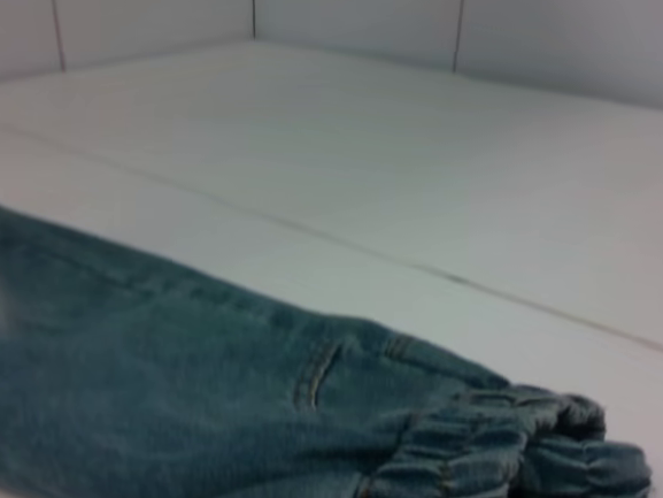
How far does the surface at x=107, y=334 lie from the point of view of this shot? (in metres)
0.354 m.
Which has the larger distance to the camera, the surface at x=522, y=263 or the surface at x=603, y=91?
The surface at x=603, y=91.
please estimate depth for the surface at x=653, y=341
(in metres)
0.384 m.
please estimate depth for the surface at x=456, y=242
(in metres)
0.494 m.
Looking at this photo, what's the depth of the surface at x=176, y=52? (in metres)
1.070 m.
Let me know the depth of the surface at x=37, y=392. (in metres)
0.307 m.
